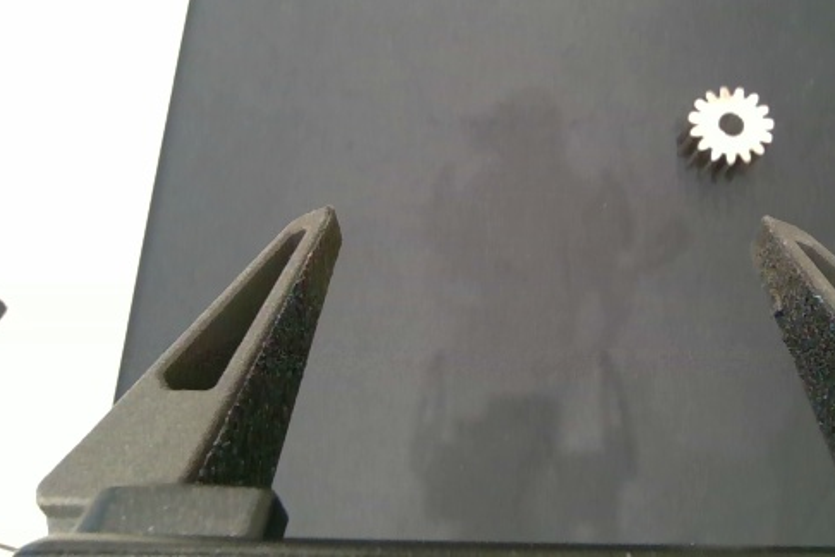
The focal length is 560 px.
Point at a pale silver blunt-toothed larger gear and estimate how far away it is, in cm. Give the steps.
Pixel: (731, 121)
Opposite edges: (693, 126), (772, 126)
Size in pixels = 772 - 693 = 79 px
Actual size ≈ 4.8 cm
Depth = focal length × actual size / size in pixels = 560 × 4.8 / 79 = 34.0 cm
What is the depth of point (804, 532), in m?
0.311
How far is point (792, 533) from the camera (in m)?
0.311
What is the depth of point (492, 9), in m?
0.400
